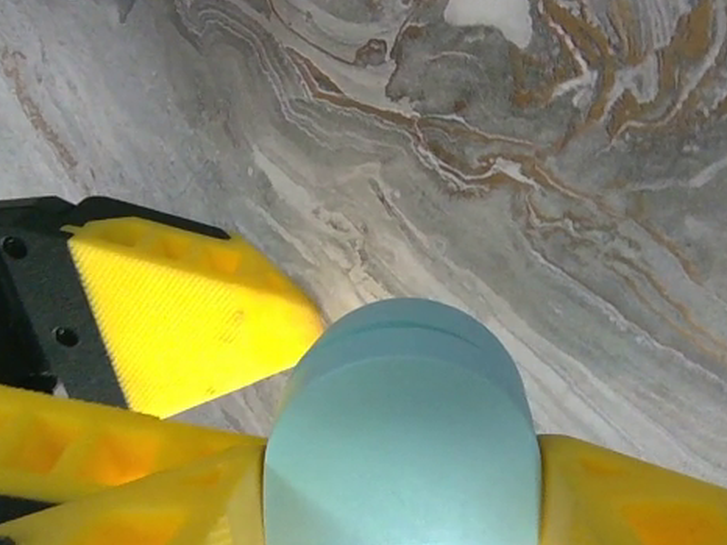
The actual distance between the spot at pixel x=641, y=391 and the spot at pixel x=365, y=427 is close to 7.7 centimetres.
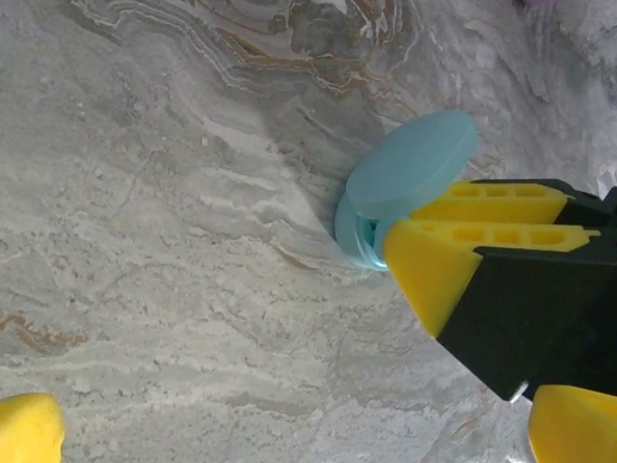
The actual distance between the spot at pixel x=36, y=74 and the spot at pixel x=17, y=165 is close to 2.5 centimetres.
